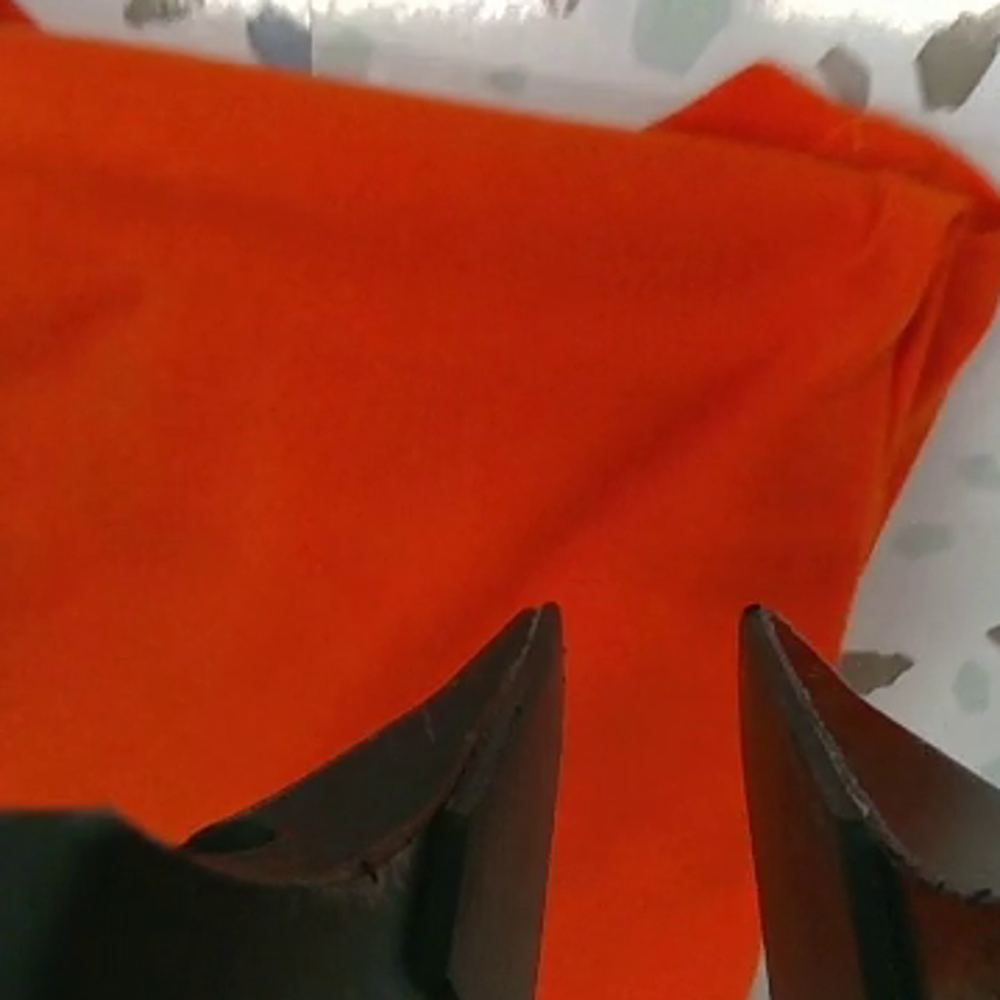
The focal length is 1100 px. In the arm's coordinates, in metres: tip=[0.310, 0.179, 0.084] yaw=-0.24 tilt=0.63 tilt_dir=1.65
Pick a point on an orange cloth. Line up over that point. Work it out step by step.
Orange cloth: at (266, 377)
Where the gripper would land: (714, 521)
Gap right in the picture ≈ -0.085 m
Gap up in the picture ≈ 0.024 m
Picture right, in the arm's axes = (cos(yaw), sin(yaw)) = (cos(-0.24), sin(-0.24)) = (0.971, -0.238)
Picture up, in the arm's axes = (-sin(yaw), cos(yaw)) = (0.238, 0.971)
Move = gap right · picture right + gap up · picture up = -0.085 · (0.971, -0.238) + 0.024 · (0.238, 0.971) = (-0.077, 0.044) m
Goal = tip + move = (0.310, 0.179) + (-0.077, 0.044) = (0.233, 0.223) m
Length of the move = √((-0.077)² + 0.044²) = 0.089 m
Lined up to begin with (within 0.02 m)? 0.089 ≥ 0.02, so no
